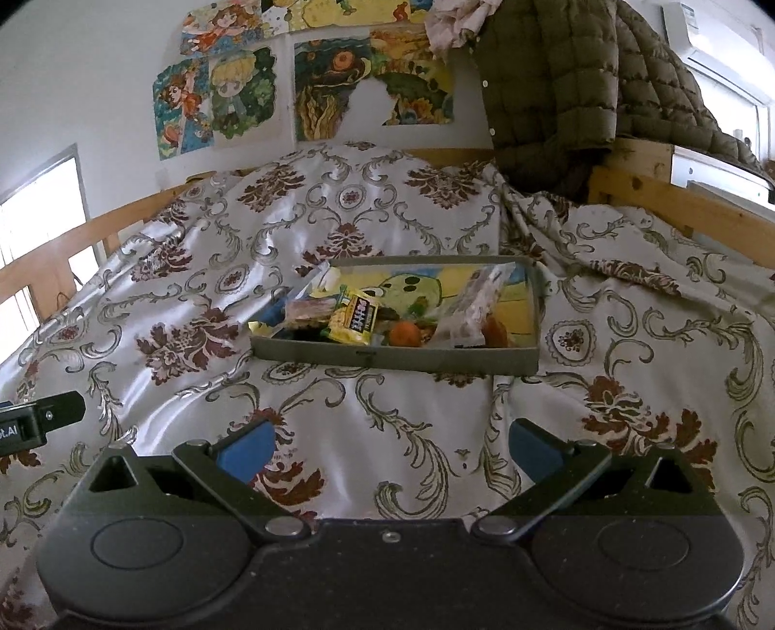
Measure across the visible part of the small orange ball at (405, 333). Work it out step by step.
Real size ≈ 3.6 cm
Endpoints: (389, 333), (421, 334)
Size in pixels = sqrt((421 - 389)^2 + (334 - 333)^2) = 32 px
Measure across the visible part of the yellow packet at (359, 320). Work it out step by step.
Real size ≈ 5.1 cm
Endpoints: (335, 310), (373, 327)
Size in pixels = sqrt((373 - 335)^2 + (327 - 310)^2) = 42 px
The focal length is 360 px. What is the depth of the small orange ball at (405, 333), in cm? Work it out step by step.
Depth = focal length * real size / size in pixels = 360 * 3.6 / 32 = 40.5 cm
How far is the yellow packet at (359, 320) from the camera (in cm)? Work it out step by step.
Depth = focal length * real size / size in pixels = 360 * 5.1 / 42 = 43.7 cm
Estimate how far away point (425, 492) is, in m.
0.271
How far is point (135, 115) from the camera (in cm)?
96.3
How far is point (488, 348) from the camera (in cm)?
36.0
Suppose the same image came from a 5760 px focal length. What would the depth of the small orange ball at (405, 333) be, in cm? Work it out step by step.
Depth = focal length * real size / size in pixels = 5760 * 3.6 / 32 = 648.0 cm
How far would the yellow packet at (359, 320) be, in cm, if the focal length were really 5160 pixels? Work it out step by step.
Depth = focal length * real size / size in pixels = 5160 * 5.1 / 42 = 626.6 cm
